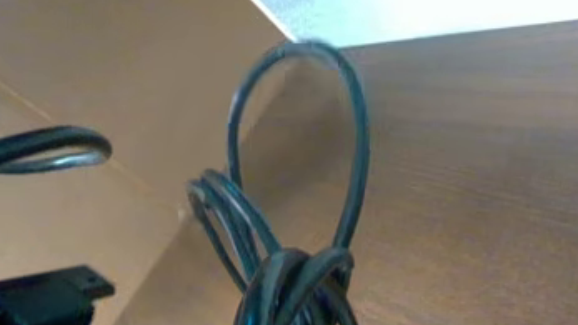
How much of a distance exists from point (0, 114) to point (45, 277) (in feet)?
2.696

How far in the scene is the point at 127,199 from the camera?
99.2cm

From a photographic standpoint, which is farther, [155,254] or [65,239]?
[155,254]

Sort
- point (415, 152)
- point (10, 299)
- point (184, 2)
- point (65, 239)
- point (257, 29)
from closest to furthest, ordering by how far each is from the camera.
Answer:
point (10, 299), point (415, 152), point (65, 239), point (184, 2), point (257, 29)

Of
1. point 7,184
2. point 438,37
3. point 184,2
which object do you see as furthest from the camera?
point 184,2

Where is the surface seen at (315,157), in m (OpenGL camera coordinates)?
(0.040, 0.007, -0.860)

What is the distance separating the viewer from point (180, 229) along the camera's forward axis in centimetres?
104.6

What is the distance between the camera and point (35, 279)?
0.523 feet

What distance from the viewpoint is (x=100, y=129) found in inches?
37.58

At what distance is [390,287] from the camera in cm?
58.1

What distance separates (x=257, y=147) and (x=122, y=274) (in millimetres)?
354

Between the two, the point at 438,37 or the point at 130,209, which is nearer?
the point at 438,37

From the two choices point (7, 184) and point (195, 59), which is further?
point (195, 59)

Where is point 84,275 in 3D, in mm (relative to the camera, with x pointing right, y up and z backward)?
(-68, -38, -174)

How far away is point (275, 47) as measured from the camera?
1094 millimetres

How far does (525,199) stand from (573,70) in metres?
0.160

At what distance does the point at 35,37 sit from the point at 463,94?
2.209ft

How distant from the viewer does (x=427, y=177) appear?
0.650 metres

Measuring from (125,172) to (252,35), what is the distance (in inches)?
14.43

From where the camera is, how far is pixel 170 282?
94.2 centimetres

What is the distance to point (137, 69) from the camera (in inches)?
38.45

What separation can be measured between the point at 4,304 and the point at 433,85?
2.244ft

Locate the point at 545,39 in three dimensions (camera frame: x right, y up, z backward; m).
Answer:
(0.295, 0.141, -0.655)
